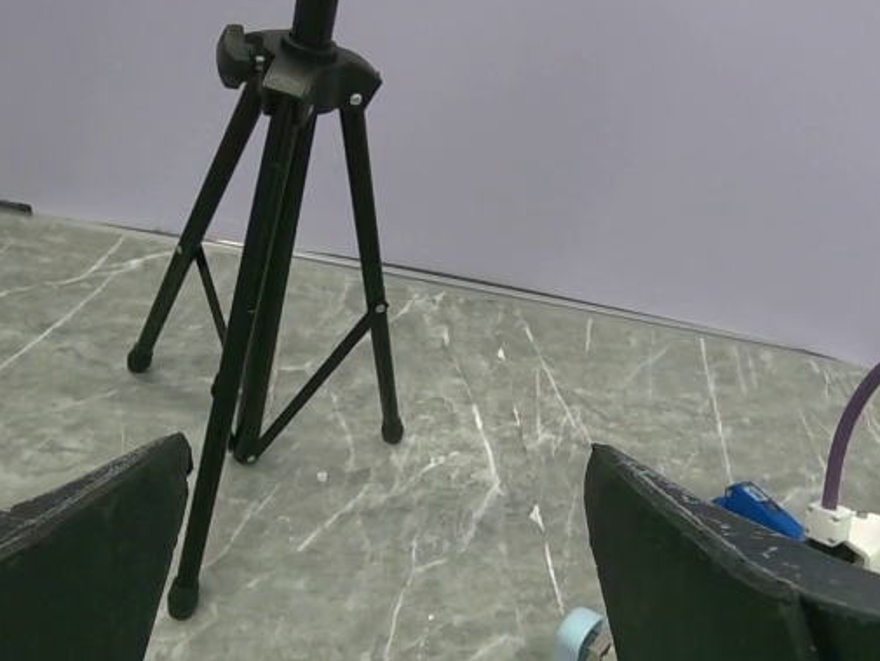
Relative to the jaws, the side-to-side position of the tripod is 4.8cm to the left.
Along where the gripper points, the separation between its tips and the tripod is 21.0cm.
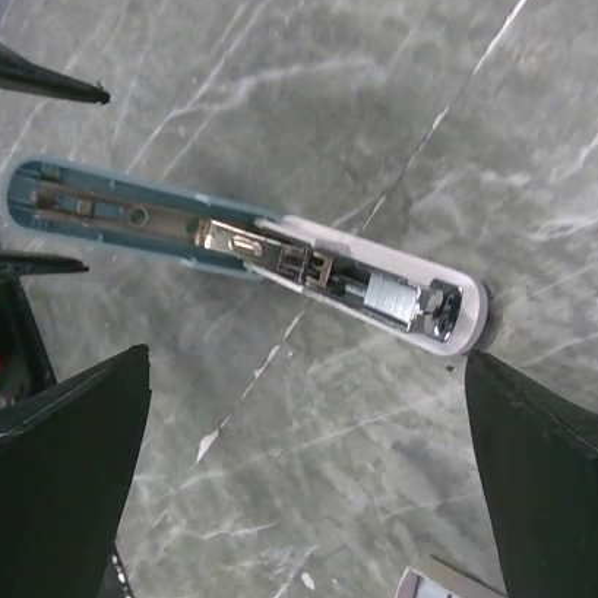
Relative to the jaws, the side-to-side position of the small whitish cardboard tray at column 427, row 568 is 4.0cm to the right.
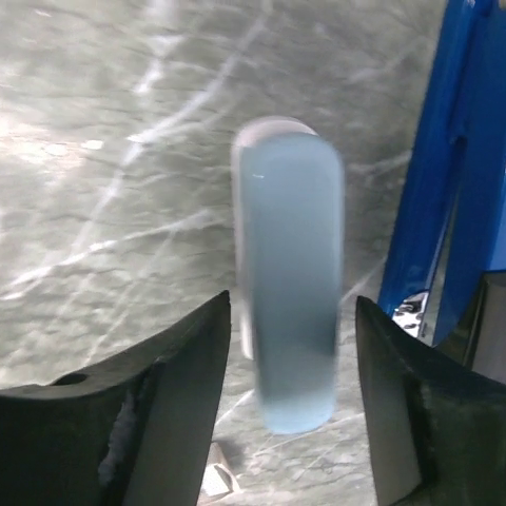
Relative to the jaws, the side-to-side position of the small whitish cardboard tray at column 219, row 484 is 4.0cm to the left.
